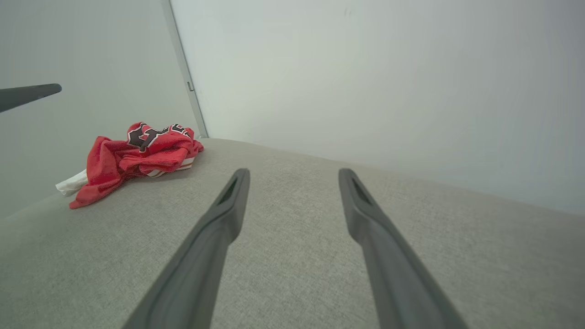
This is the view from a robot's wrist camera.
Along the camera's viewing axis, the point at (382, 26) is 42.3cm out.
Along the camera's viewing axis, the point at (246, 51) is 64.5cm out.
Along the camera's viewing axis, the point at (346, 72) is 49.8cm out.
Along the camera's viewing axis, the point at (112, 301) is 18.2cm out.
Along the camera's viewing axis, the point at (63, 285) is 20.3cm out.
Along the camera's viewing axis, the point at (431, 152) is 45.7cm out.
